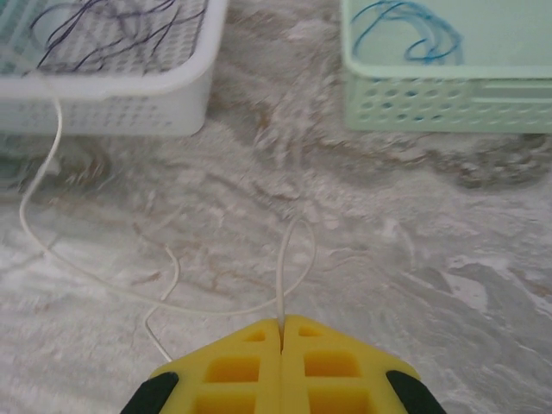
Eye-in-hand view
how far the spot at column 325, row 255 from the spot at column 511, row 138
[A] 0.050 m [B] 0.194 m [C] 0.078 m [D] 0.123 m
B
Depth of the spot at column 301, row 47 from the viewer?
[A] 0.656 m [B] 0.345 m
B
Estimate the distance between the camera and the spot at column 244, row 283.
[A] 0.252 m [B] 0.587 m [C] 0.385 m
A
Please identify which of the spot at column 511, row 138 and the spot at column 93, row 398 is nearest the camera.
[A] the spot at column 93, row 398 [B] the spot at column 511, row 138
A
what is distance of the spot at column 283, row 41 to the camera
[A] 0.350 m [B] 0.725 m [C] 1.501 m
A
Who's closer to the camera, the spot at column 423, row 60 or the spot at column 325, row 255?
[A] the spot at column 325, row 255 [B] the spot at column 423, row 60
A
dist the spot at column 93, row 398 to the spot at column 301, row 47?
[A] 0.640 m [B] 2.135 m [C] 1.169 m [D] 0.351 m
D
